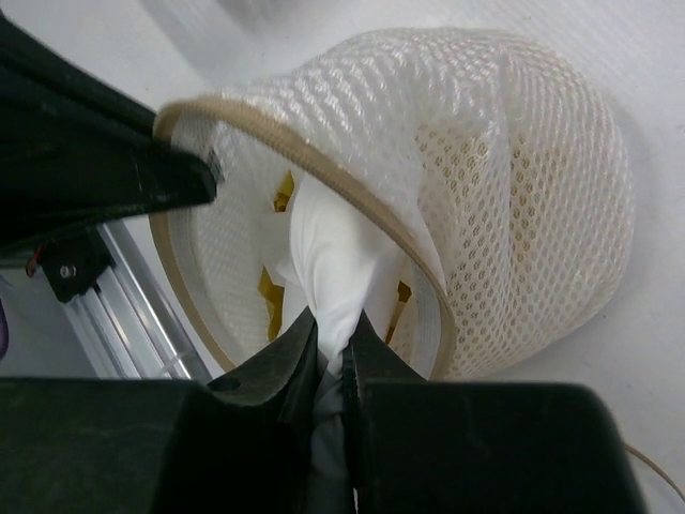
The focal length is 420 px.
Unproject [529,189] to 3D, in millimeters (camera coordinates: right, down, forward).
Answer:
(70, -26, 164)

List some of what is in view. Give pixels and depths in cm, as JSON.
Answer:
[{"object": "yellow bra", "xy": [268, 291], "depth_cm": 17.3}]

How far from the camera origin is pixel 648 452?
0.205 meters

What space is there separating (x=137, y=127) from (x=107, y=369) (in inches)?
12.71

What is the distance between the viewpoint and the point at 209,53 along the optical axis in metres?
0.310

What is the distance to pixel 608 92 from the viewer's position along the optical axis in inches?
8.23

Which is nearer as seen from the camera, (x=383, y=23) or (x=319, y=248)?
(x=319, y=248)

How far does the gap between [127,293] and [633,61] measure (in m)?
0.377

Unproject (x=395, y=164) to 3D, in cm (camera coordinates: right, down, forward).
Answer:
(1.2, -2.4, 11.1)

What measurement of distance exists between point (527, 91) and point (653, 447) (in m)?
0.182

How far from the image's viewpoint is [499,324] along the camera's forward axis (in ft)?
0.553

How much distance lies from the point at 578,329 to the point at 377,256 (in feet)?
0.517

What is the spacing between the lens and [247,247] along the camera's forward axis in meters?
0.161

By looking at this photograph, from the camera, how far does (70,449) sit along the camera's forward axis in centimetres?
3.1

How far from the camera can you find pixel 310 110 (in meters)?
0.098

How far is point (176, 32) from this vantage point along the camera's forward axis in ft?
1.061

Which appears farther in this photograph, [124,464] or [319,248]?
[319,248]
